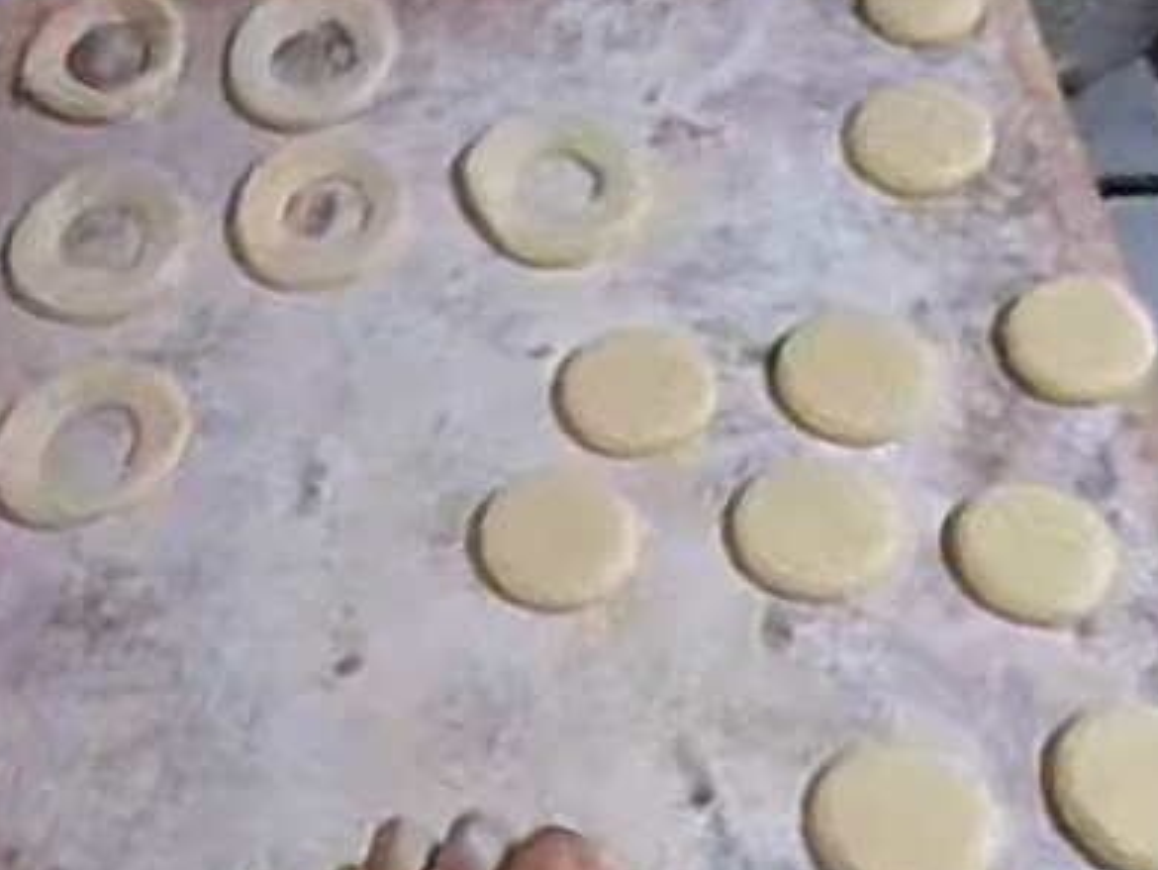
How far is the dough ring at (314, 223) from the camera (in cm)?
67.8
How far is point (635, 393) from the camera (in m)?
0.624
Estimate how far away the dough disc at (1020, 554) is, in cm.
57.9
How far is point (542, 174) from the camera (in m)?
0.675
